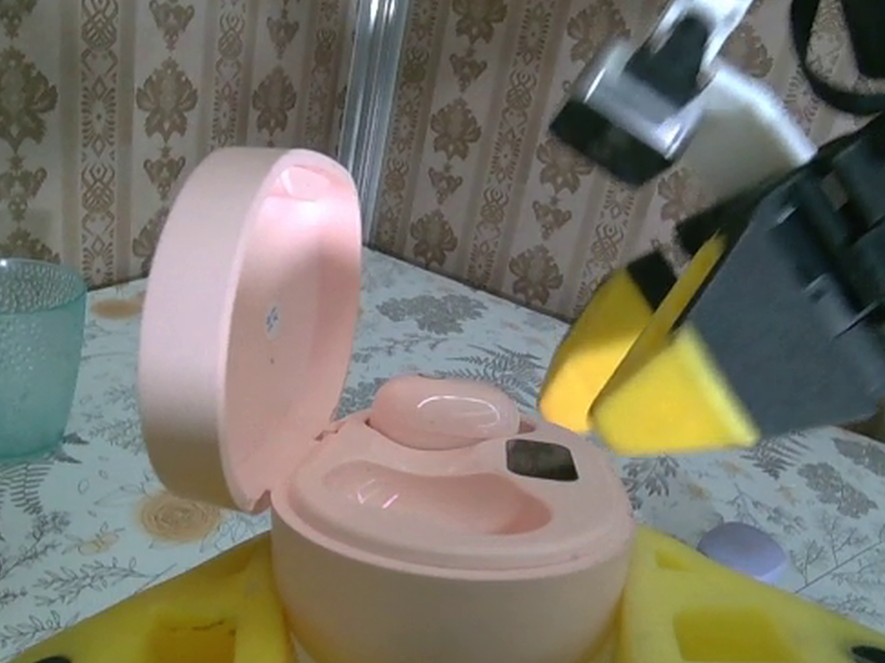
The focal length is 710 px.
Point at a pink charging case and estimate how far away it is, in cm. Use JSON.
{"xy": [449, 565], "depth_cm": 6.0}
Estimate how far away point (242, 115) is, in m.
0.720
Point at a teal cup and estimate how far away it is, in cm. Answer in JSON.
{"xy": [0, 316], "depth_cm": 34.4}
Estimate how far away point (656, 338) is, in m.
0.188
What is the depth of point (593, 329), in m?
0.254
